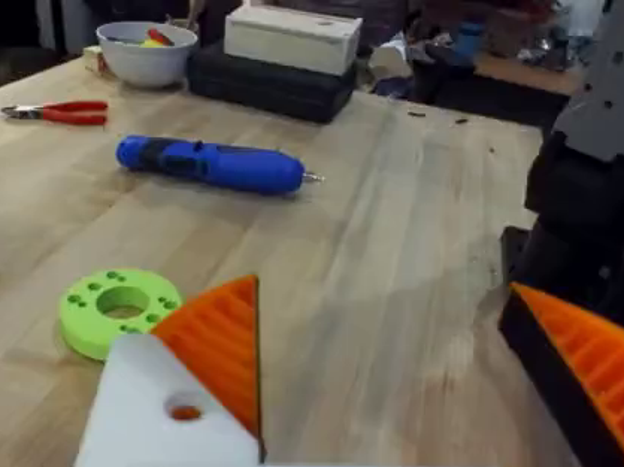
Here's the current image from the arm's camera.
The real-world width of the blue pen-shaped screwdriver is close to 4cm.
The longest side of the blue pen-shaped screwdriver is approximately 23cm.
